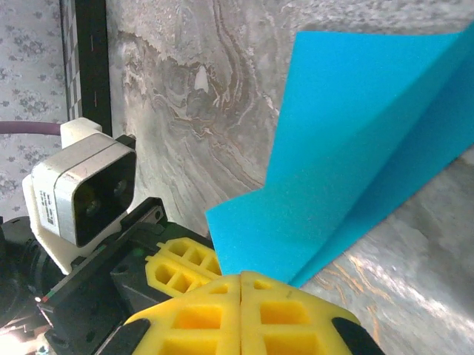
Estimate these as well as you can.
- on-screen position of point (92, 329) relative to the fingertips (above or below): below
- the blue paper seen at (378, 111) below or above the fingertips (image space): above
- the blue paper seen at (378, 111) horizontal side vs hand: right
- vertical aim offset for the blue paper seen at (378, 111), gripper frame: 2 inches up
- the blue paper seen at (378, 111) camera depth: 4 inches
